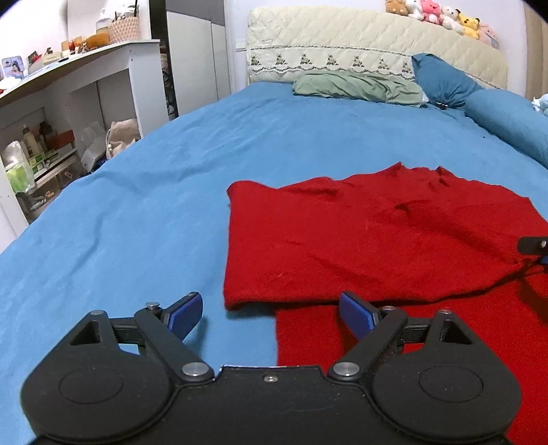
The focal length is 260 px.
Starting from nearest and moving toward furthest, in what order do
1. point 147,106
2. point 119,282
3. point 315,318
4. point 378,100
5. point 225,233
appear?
point 315,318
point 119,282
point 225,233
point 147,106
point 378,100

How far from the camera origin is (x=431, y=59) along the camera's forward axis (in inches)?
37.48

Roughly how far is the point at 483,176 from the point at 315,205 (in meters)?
0.385

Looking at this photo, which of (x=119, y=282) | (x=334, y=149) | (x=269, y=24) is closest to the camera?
(x=119, y=282)

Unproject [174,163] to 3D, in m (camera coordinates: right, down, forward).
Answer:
(-0.148, -0.115, 0.366)

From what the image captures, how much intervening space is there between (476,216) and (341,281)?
22.1 centimetres

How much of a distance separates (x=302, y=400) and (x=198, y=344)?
0.370 feet

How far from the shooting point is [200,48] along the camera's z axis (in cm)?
108.7

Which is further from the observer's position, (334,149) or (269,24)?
(269,24)

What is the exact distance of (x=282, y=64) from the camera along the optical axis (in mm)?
1236

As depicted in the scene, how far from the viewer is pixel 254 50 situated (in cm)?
123.2

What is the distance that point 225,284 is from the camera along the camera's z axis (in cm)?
17.3

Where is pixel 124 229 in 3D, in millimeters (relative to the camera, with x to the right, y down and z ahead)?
(-157, -8, 242)

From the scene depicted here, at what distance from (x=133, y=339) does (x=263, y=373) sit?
6.1cm

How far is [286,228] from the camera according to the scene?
221mm

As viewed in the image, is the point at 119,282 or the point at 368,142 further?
the point at 368,142

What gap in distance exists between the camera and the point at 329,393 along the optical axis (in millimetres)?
52

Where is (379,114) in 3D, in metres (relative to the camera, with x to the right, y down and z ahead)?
(0.353, -0.396, 0.695)

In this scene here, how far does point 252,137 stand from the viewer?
46.7 cm

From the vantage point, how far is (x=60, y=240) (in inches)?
8.83

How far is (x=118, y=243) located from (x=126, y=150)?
0.296 metres

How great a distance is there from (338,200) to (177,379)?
25.0 cm

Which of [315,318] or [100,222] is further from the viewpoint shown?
[100,222]
